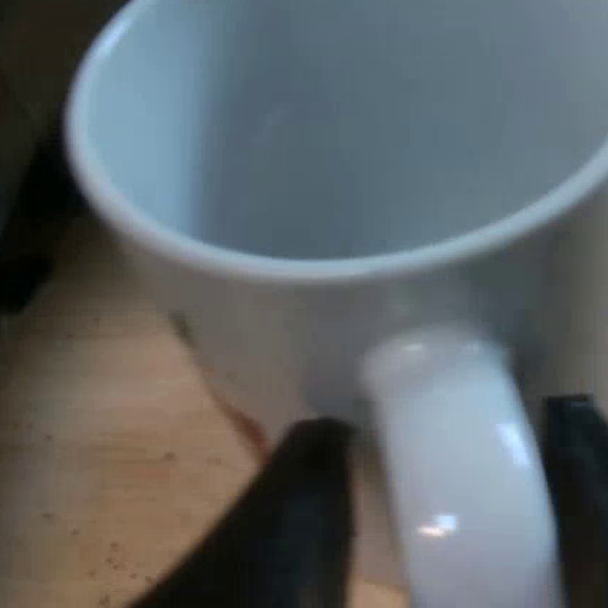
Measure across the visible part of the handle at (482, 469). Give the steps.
Real span ≈ 1.7 cm
Endpoints: (387, 491), (540, 457)
Span in the image = √((540 − 387)² + (491 − 457)²) = 157 px
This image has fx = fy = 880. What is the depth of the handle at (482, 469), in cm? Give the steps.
Distance from the camera = focal length × real span ÷ span in the image = 880 × 1.7 ÷ 157 = 9.5 cm
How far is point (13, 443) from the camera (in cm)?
20.1
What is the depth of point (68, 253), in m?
0.237
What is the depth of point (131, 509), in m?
0.187
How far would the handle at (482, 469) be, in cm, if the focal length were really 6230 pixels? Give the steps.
Distance from the camera = focal length × real span ÷ span in the image = 6230 × 1.7 ÷ 157 = 67.5 cm
